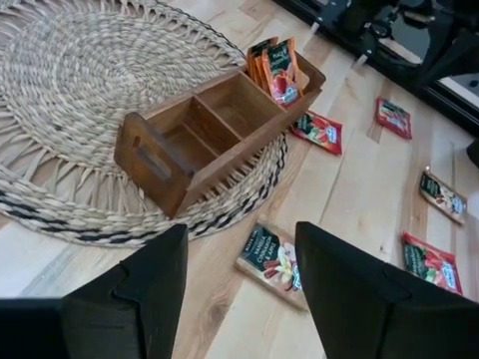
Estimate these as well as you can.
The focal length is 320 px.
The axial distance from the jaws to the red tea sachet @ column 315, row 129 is 32.9 centimetres.
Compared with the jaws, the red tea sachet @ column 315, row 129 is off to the right.
